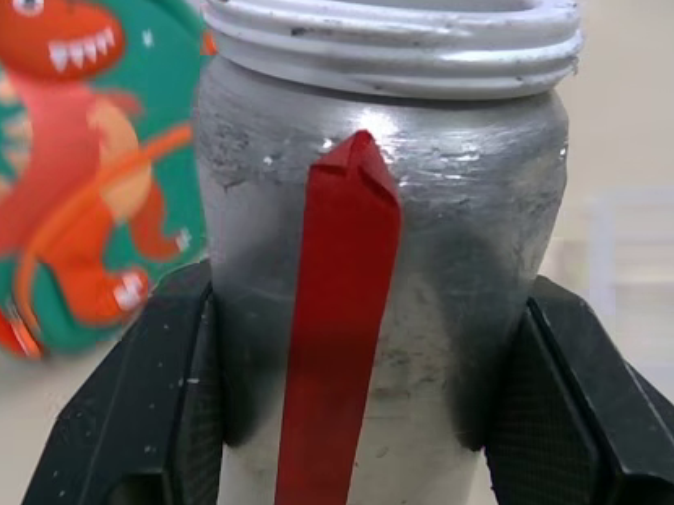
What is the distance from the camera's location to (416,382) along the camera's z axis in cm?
7.1

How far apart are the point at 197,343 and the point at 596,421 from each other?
4.2 centimetres

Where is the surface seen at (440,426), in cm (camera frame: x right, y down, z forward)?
(1.2, 2.1, 7.6)

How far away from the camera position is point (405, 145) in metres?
0.061

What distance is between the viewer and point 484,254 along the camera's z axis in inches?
2.58

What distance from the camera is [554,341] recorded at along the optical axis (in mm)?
72

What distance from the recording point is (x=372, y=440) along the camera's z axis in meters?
0.074

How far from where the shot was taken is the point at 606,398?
0.065 m

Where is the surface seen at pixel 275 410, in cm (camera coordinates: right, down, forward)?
(-0.7, 1.9, 7.5)

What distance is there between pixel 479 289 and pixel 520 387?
1.7 cm

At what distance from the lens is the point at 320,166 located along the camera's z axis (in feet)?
0.199

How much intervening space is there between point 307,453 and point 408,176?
0.036m

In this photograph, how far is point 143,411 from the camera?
0.202ft

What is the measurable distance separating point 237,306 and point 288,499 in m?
0.027

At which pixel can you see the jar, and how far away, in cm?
(384, 203), 6.0 cm
